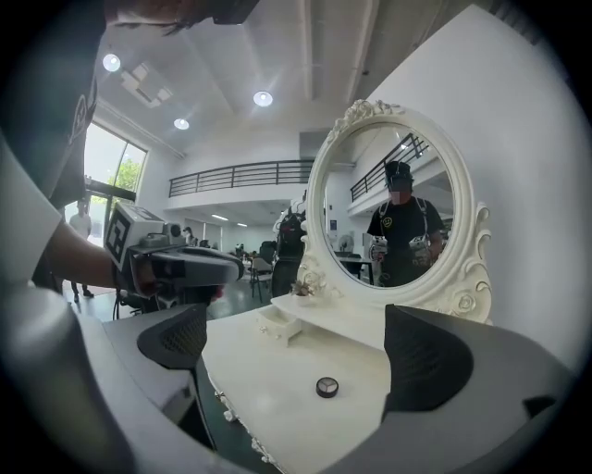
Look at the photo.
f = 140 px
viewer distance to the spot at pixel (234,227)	198.8 inches
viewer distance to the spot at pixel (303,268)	23.7 inches
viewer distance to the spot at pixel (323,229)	21.8 inches
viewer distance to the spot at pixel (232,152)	144.9 inches
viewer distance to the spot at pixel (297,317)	17.2 inches
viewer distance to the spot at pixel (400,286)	13.6 inches
